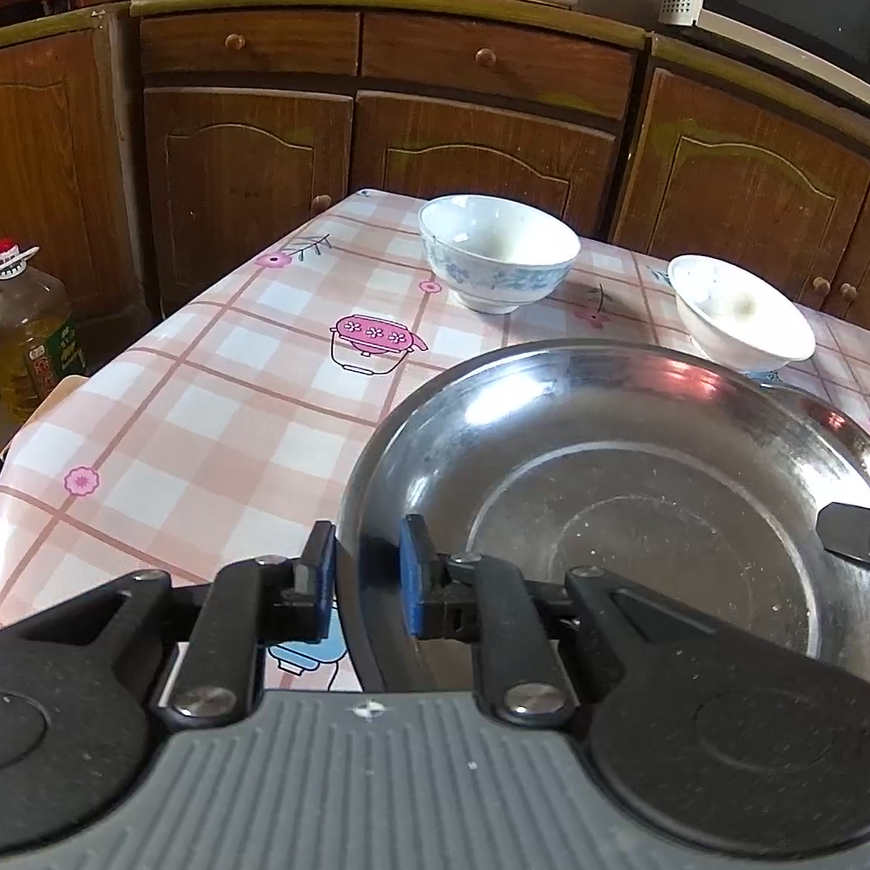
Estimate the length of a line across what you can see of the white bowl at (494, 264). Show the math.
Physical span ≈ 10.8 cm
Edge pixels: (422, 235), (564, 276)
Span in pixels = sqrt((564 - 422)^2 + (276 - 235)^2) = 148 px
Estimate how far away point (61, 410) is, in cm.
29.8
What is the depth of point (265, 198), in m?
0.83
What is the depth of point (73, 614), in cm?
7.6
